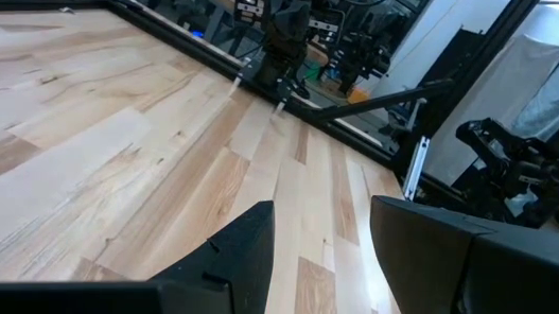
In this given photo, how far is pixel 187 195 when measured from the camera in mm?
380

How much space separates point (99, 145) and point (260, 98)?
453 millimetres

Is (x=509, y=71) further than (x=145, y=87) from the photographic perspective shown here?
Yes

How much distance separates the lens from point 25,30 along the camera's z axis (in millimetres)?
497

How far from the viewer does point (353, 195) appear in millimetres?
596

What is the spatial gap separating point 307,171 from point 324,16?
0.286 metres

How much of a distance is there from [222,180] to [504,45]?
662mm

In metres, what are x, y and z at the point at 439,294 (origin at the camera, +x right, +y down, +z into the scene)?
(0.029, 0.025, 0.061)

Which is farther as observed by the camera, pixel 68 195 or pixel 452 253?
pixel 68 195

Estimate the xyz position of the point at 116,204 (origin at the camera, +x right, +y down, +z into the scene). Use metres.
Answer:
(-0.152, 0.044, 0.323)

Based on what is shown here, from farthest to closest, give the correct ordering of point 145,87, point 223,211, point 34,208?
1. point 145,87
2. point 223,211
3. point 34,208

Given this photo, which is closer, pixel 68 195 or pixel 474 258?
pixel 474 258

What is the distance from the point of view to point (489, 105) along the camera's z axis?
311.7cm

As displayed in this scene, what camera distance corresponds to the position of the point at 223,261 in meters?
0.068

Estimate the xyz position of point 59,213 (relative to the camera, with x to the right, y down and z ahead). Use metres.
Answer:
(-0.181, 0.047, 0.287)

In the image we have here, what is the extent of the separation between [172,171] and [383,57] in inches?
91.99

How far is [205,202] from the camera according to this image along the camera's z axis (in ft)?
1.268

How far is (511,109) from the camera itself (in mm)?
3056

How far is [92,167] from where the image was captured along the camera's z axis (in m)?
0.347

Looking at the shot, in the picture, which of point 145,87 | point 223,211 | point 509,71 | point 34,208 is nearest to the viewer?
point 34,208

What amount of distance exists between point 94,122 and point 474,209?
860mm

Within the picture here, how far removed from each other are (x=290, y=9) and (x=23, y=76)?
0.403m

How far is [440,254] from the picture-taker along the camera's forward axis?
0.204 feet
